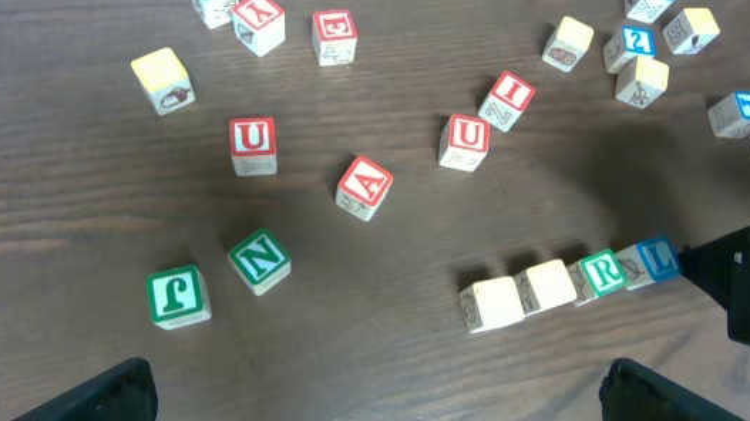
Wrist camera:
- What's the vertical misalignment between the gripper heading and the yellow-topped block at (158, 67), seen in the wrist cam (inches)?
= 1.1 up
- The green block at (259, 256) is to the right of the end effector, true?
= no
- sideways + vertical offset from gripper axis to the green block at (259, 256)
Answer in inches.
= 2.8 to the left; 2.9 down
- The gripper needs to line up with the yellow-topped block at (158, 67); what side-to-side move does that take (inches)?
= 6.0 to the left
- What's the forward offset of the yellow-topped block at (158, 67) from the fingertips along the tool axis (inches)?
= 10.5
